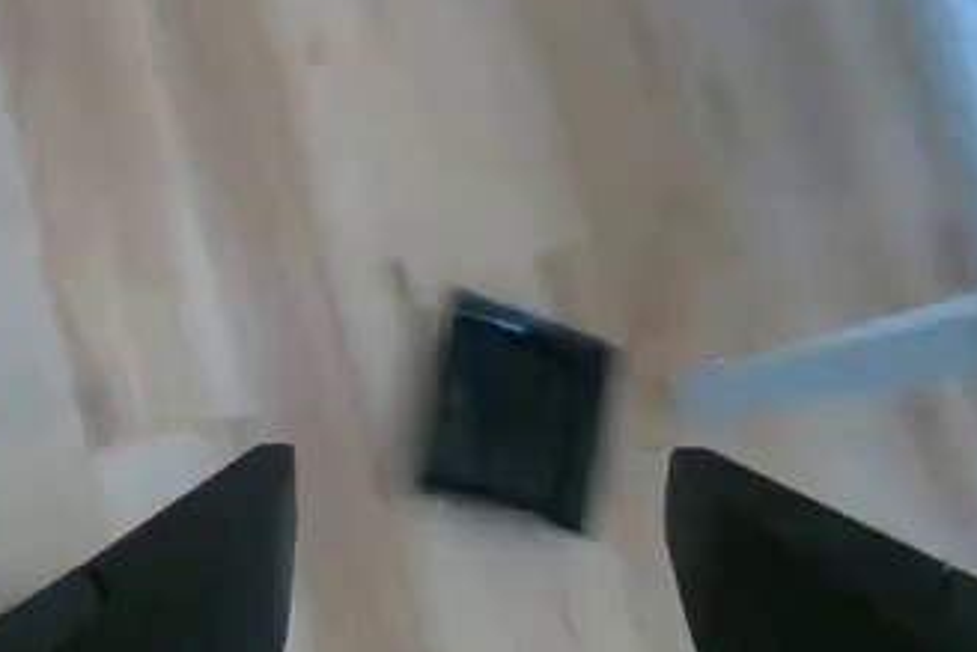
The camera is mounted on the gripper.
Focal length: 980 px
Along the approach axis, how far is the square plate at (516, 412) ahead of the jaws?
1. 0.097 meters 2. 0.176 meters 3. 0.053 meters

2. 0.176 meters

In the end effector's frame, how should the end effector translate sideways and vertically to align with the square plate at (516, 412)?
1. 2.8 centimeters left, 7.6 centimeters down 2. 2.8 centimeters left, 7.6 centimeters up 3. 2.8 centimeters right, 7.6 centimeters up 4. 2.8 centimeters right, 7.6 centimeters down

4. 2.8 centimeters right, 7.6 centimeters down

